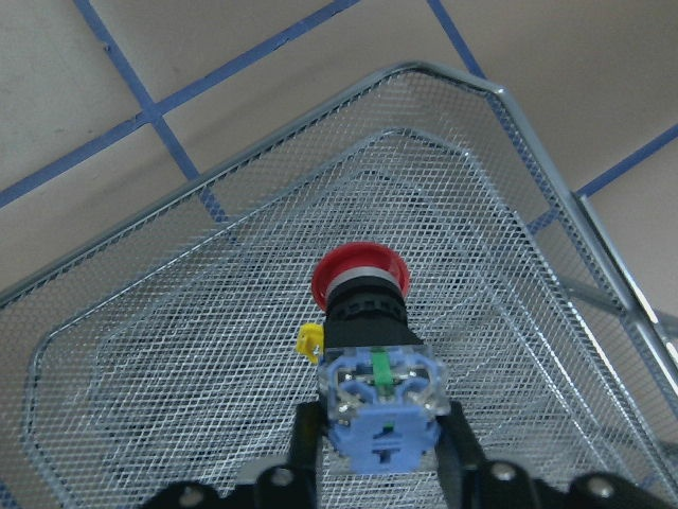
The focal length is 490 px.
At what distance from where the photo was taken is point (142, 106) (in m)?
0.37

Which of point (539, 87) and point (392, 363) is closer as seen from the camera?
point (392, 363)

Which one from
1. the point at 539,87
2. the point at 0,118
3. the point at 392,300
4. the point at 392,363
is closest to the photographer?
the point at 392,363

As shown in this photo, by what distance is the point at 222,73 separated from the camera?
0.37 m

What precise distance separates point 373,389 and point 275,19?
33.1 centimetres

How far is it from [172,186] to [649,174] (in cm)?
39.3

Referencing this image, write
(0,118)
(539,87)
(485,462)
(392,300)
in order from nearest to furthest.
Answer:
(485,462) < (392,300) < (0,118) < (539,87)

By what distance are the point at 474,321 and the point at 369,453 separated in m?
0.24

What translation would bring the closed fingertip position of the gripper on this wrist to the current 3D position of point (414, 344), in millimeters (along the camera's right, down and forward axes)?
(12, -30, 0)

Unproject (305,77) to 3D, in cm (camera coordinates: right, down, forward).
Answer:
(-3.1, -13.5, 38.1)

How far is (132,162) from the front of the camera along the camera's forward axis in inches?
14.34

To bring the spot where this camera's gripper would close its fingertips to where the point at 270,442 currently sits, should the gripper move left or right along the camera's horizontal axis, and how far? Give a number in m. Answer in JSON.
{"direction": "left", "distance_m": 0.064}

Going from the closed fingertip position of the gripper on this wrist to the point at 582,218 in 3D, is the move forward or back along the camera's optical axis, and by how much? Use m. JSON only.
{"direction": "forward", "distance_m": 0.054}

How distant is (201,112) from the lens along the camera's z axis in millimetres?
371

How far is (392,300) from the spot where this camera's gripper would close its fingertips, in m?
0.05

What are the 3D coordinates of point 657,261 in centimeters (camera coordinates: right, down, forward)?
(26.6, 0.9, 41.6)

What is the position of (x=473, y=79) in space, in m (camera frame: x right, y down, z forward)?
(0.055, -0.073, 0.209)

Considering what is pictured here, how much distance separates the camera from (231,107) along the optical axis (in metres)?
0.37

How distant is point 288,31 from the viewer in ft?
1.25

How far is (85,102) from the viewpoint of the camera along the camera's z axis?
361 mm

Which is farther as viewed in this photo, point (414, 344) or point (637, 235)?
point (637, 235)

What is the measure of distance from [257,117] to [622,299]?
278 millimetres

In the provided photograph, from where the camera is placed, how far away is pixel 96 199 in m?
0.36

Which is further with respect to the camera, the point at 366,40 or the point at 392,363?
the point at 366,40

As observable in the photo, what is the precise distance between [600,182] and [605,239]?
0.760ft

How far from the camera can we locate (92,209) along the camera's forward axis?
0.36 meters

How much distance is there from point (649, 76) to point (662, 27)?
0.05 metres
